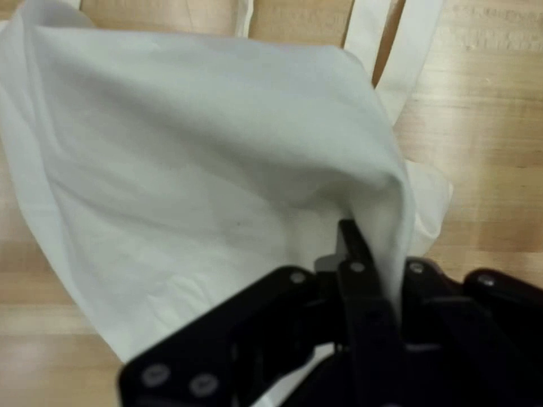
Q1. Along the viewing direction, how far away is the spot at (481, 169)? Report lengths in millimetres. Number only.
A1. 319

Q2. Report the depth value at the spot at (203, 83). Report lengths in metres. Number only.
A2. 0.170

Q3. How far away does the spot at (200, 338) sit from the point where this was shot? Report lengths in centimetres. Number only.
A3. 9.4

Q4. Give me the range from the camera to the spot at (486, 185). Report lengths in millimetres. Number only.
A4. 323

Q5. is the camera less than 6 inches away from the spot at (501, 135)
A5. Nope

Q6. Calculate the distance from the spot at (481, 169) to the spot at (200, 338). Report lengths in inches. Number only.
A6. 11.6

